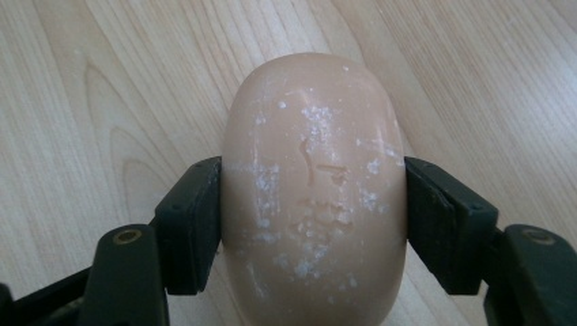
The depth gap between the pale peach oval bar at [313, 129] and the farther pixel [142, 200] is 4.3 cm.
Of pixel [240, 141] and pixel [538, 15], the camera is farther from pixel [538, 15].
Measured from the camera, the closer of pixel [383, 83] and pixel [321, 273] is pixel [321, 273].
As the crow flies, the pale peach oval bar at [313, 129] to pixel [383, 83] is 7.3 cm.
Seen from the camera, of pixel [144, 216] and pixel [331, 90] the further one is pixel [144, 216].
